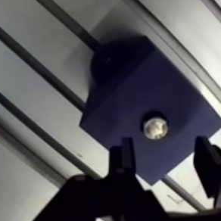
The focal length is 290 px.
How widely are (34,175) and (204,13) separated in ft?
0.75

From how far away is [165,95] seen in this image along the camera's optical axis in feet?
0.63

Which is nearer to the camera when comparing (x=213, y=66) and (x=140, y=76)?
(x=140, y=76)

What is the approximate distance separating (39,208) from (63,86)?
14.2cm

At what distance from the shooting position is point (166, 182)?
30.7 cm

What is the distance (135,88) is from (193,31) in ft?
0.31

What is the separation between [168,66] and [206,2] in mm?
98

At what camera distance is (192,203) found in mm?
316

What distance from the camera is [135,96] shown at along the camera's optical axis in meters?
0.19

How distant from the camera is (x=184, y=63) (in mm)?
255

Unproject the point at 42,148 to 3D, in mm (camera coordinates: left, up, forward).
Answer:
(70, -38, 290)

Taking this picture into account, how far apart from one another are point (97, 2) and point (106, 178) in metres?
0.16

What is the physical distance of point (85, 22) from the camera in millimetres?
242

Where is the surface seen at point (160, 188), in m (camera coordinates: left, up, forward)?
(-0.054, -0.084, 0.303)

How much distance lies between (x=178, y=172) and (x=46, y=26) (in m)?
0.20

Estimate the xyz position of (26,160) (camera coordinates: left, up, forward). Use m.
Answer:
(0.086, -0.051, 0.285)

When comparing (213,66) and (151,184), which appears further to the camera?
(213,66)

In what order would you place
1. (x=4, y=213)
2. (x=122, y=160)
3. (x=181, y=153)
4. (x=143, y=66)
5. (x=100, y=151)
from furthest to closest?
1. (x=4, y=213)
2. (x=100, y=151)
3. (x=181, y=153)
4. (x=143, y=66)
5. (x=122, y=160)

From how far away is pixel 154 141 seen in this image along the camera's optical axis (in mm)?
207

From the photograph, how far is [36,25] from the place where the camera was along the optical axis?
24.4 centimetres

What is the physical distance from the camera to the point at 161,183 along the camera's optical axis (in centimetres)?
30.1

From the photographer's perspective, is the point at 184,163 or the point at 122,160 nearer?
the point at 122,160

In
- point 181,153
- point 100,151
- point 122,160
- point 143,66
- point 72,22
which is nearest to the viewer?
point 122,160
